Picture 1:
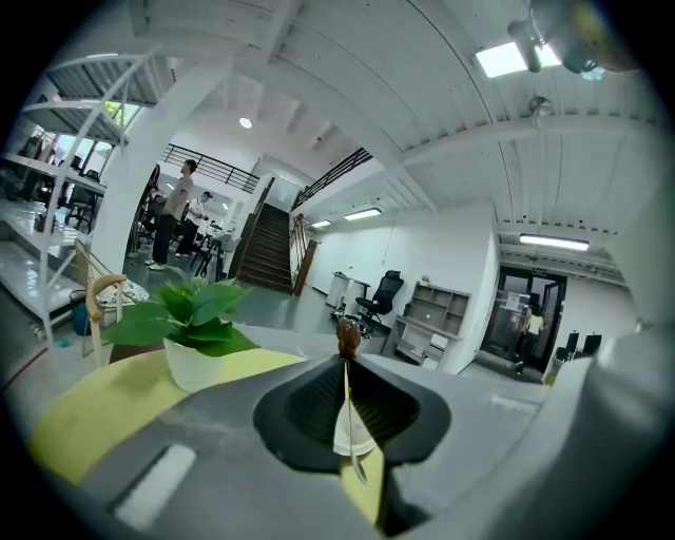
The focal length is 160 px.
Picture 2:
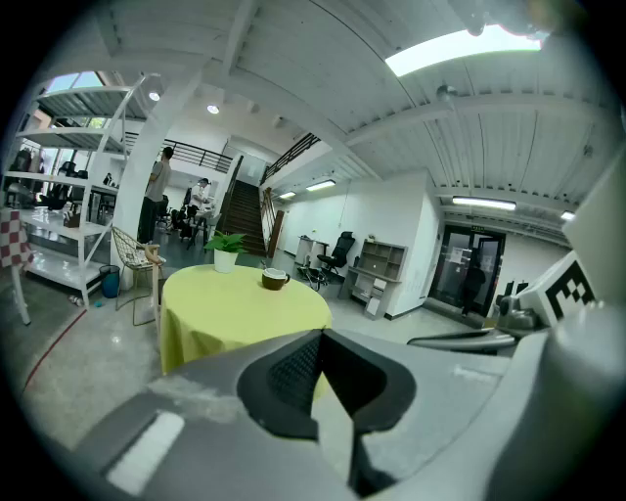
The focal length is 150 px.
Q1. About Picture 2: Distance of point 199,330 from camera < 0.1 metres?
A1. no

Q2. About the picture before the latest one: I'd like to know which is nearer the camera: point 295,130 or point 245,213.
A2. point 245,213

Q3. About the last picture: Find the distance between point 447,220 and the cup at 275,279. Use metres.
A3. 4.70

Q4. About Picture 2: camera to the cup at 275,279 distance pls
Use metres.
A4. 0.56

